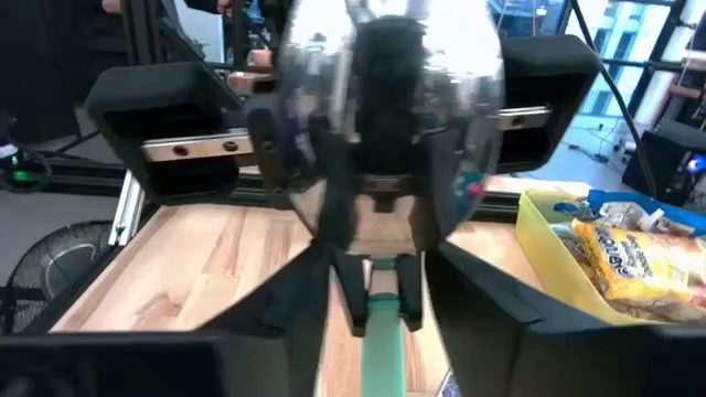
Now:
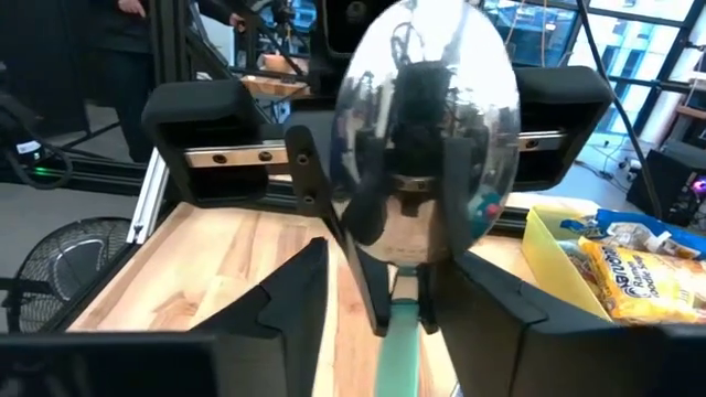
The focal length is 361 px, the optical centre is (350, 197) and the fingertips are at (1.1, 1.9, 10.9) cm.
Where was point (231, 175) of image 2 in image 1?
[197, 169]
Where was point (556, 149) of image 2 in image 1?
[542, 126]
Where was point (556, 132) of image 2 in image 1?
[542, 108]
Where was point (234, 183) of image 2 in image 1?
[201, 177]
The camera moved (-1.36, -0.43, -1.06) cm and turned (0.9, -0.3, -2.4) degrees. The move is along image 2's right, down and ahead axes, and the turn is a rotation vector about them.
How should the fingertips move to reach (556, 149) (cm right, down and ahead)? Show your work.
In image 1: (542, 126)
Lens distortion: small
With the camera's turn undone = (542, 126) rotated by (-0.9, 0.3, 2.4) degrees = (547, 140)
Shift in x = 547 - 556 = -9 px, too small to triangulate
Estimated depth: about 16.8 cm
Right of the camera = (x - centre x) * depth / focal length = (556 - 350) * 16.8 / 361 = 9.6 cm
Down from the camera = (y - centre y) * depth / focal length = (149 - 197) * 16.8 / 361 = -2.2 cm
Offset = (right, down, depth) - fingertips = (9.6, -2.2, 16.8) - (1.1, 1.9, 10.9) = (8.5, -4.1, 5.9) cm
Between the fingers? no
